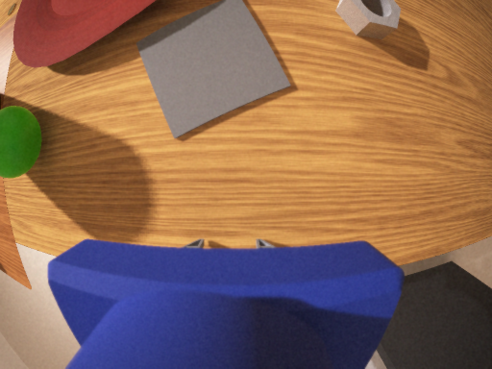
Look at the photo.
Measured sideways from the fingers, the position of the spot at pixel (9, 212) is 26 cm to the left.
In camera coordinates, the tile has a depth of 11 cm.
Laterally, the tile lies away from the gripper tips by 1 cm to the left.
